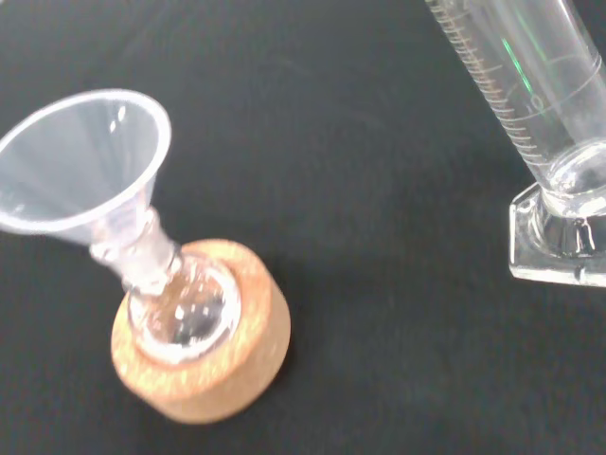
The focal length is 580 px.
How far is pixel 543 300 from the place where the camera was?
25.2 centimetres

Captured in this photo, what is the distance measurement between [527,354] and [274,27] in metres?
0.309

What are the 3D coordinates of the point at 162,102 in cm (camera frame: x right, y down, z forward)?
(-10.5, -9.2, 42.5)

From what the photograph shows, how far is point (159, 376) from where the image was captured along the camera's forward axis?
0.244 metres

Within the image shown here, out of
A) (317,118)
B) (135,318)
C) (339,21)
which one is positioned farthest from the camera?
(339,21)

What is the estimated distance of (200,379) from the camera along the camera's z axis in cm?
24.0

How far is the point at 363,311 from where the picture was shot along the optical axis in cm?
27.5

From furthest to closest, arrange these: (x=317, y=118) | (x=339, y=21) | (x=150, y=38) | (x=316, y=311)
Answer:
(x=150, y=38)
(x=339, y=21)
(x=317, y=118)
(x=316, y=311)

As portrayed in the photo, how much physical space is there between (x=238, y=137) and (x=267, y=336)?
0.165 metres

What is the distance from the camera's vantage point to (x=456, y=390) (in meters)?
0.240

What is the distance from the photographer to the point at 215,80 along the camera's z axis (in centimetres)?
42.3

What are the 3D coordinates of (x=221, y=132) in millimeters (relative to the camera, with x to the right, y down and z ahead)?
(-56, -64, 386)

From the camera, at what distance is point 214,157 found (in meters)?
0.372

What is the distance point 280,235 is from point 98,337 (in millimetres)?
112

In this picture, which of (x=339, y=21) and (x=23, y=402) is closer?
(x=23, y=402)

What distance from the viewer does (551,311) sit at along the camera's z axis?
0.249 metres

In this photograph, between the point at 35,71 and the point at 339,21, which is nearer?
the point at 339,21

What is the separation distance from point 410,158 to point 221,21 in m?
0.230

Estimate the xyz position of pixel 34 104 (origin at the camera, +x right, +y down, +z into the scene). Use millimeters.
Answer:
(-220, -100, 474)

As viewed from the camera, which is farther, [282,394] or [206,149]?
[206,149]

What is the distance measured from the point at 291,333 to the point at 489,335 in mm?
91

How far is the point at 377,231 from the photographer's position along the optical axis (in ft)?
0.984
